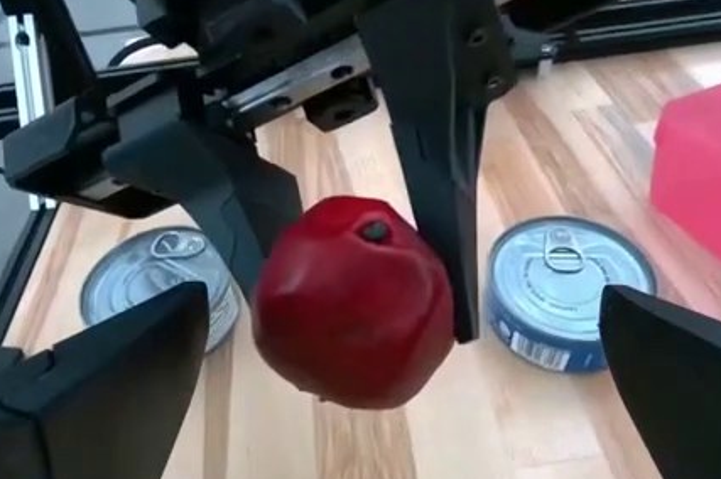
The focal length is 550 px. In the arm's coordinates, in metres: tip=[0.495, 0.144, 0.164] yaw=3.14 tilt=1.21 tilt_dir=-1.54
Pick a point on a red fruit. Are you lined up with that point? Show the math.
Red fruit: pixel (353, 322)
Where the gripper would land, going straight down: (407, 305)
Error right in the picture: about -0.010 m
Error up in the picture: about -0.007 m
Picture right, in the arm's axes = (cos(yaw), sin(yaw)) = (cos(3.14), sin(3.14)) = (-1.000, 0.002)
Picture up, in the arm's axes = (-sin(yaw), cos(yaw)) = (-0.002, -1.000)
Move = error right * picture right + error up * picture up = -0.010 * (-1.000, 0.002) + (-0.007) * (-0.002, -1.000) = (0.010, 0.007) m
Goal = tip + move = (0.495, 0.144) + (0.010, 0.007) = (0.505, 0.151) m
Length of the move = sqrt(0.010^2 + 0.007^2) = 0.012 m
Lined up (within 0.02 m)? 0.012 < 0.02, so yes
